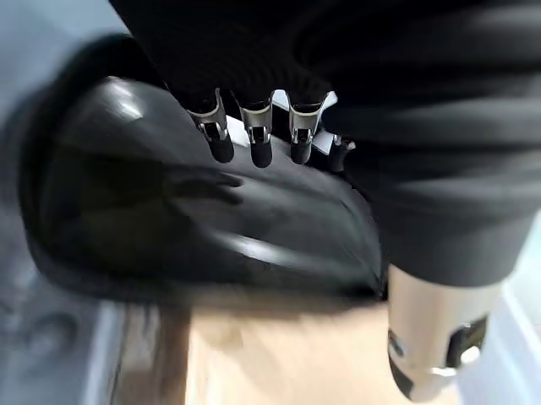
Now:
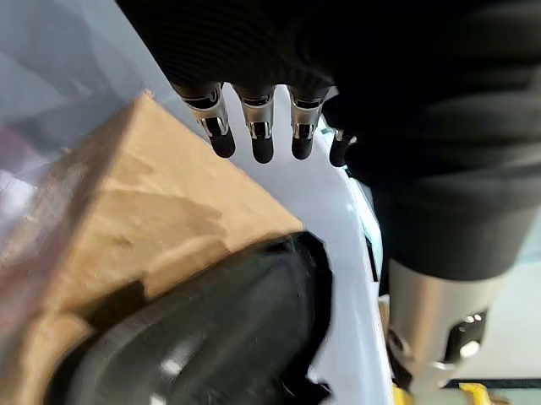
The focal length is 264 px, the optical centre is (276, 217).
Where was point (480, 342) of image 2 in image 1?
on the gripper
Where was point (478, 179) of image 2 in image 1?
on the gripper
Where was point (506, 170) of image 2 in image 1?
on the gripper
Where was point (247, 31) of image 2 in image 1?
on the gripper
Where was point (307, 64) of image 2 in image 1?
on the gripper
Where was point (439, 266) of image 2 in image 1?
on the gripper
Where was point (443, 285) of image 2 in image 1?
on the gripper
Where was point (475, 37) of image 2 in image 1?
on the gripper
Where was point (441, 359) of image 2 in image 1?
on the gripper
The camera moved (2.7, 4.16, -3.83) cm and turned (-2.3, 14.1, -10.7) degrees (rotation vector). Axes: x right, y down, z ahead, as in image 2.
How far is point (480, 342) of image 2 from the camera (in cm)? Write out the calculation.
Match in image 1: it moves with the camera, so can't triangulate
Depth ≈ 7.3 cm
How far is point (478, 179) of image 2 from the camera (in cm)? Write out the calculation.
Match in image 1: it moves with the camera, so can't triangulate
Depth ≈ 5.0 cm
